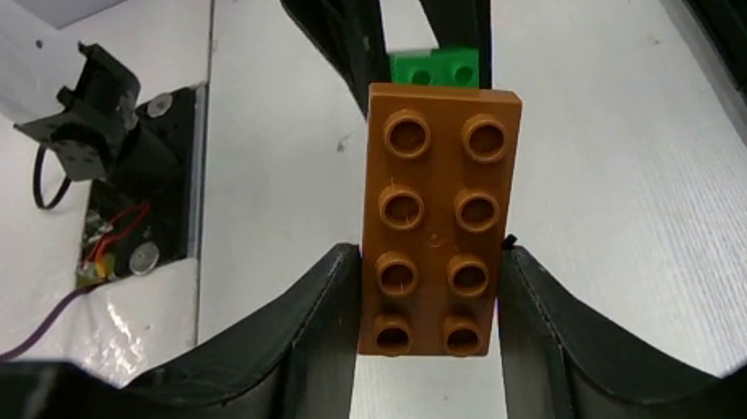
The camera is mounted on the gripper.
width of the orange-brown lego seen at (442, 142)?
=> Around 30 millimeters
Camera-to-orange-brown lego seen at (442, 142) range?
=> Around 133 millimeters
